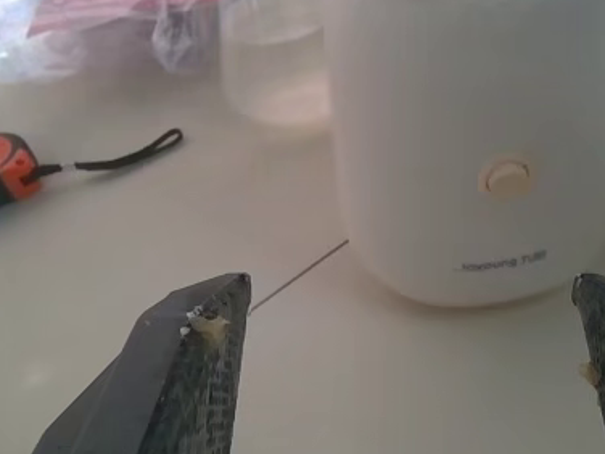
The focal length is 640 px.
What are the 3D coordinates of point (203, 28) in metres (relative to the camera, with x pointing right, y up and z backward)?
(-0.069, 0.139, -0.451)

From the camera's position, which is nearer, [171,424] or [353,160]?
[171,424]

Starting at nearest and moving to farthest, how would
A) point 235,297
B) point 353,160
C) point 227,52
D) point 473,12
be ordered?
1. point 235,297
2. point 473,12
3. point 353,160
4. point 227,52

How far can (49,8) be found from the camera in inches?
19.81

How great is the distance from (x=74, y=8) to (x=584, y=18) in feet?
1.307

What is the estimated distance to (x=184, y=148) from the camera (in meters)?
0.442

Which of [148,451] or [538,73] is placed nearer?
[148,451]

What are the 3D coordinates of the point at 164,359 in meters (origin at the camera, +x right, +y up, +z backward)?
(-0.015, -0.015, -0.070)

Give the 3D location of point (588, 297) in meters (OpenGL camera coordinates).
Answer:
(0.044, -0.011, -0.094)

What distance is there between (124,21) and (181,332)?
44.5cm

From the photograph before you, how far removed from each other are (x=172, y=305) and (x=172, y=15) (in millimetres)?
411

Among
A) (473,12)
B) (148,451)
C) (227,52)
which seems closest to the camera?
(148,451)

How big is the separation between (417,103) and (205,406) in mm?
185

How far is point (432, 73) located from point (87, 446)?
0.196 meters

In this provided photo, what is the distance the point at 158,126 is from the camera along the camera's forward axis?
0.466 metres

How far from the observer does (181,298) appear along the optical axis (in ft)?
0.282

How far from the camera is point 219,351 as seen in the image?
0.268 ft

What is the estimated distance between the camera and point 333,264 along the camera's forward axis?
0.338 metres

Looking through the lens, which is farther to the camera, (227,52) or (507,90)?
(227,52)

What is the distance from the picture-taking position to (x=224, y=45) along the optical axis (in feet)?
1.401

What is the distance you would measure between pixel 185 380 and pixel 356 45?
199 mm

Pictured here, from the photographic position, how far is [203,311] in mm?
81

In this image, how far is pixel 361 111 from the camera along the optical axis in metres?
0.259
